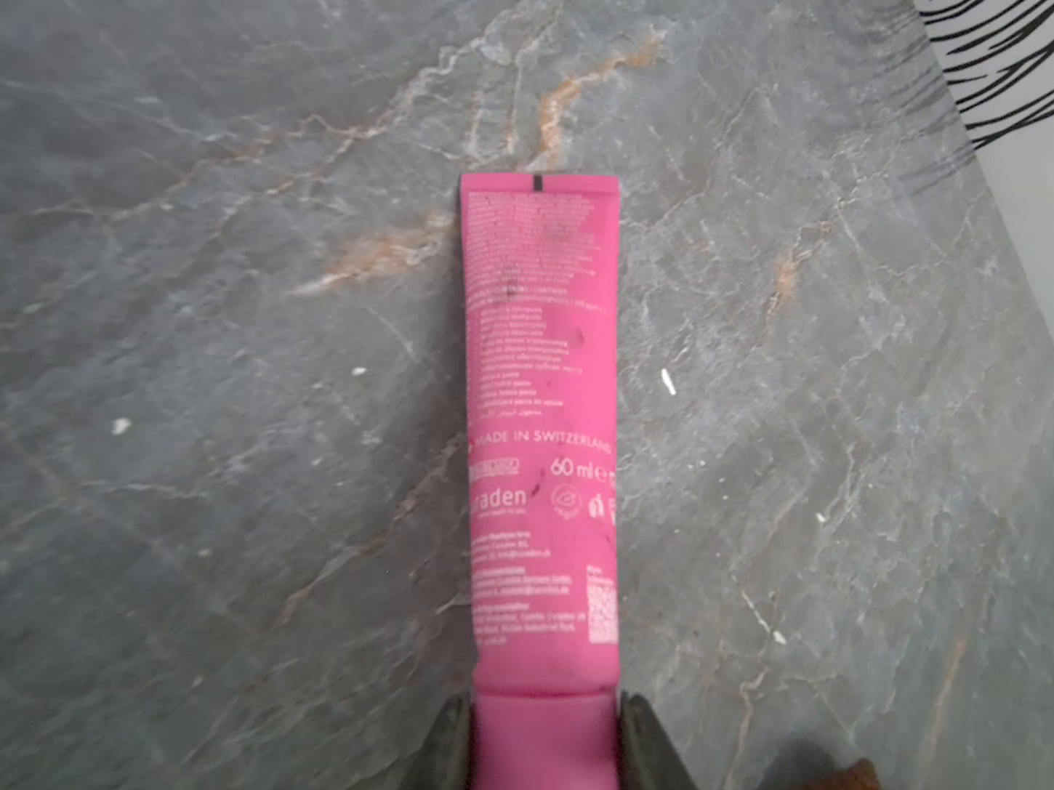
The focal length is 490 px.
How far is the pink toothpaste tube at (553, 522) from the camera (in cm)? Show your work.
Real size ≈ 3.0 cm
Opposite edges: (470, 522), (614, 522)
Size in pixels = 614 - 470 = 144 px
Distance from the camera = focal length × real size / size in pixels = 490 × 3.0 / 144 = 10.2 cm
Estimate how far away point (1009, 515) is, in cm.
25.5
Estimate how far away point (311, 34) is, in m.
0.129
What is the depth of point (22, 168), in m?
0.097
